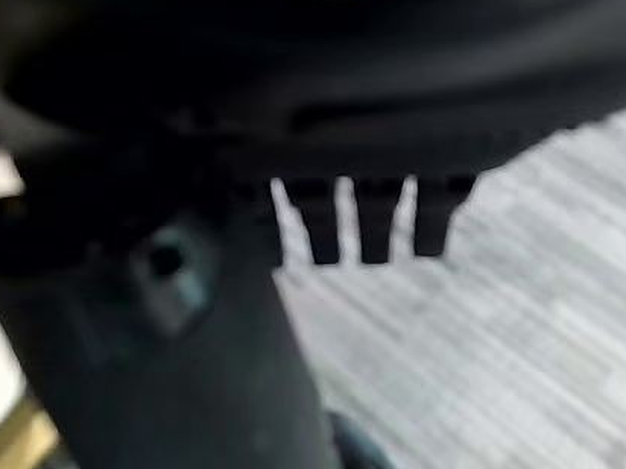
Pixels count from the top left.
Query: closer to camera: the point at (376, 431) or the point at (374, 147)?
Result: point at (374, 147)
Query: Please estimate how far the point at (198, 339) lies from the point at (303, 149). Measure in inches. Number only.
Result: 1.3
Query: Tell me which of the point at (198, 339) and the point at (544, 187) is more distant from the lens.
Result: point at (544, 187)
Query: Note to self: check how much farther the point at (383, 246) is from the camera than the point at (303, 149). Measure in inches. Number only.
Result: 2.8
